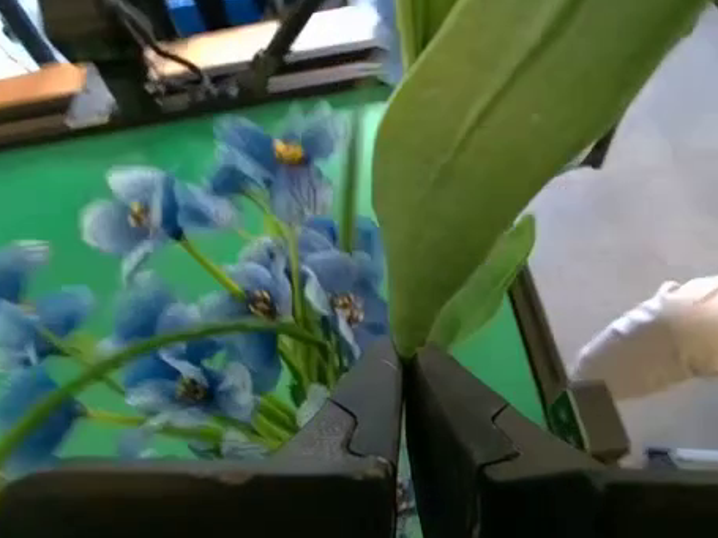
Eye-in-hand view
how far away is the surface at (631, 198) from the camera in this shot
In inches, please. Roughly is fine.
~59 in
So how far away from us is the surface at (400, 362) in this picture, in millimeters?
~95 mm
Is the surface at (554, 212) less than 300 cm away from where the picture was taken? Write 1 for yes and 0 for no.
1
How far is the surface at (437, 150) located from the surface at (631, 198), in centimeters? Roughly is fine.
~161 cm
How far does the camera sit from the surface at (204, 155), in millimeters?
~575 mm
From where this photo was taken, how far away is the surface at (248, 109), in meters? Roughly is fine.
~0.60 m
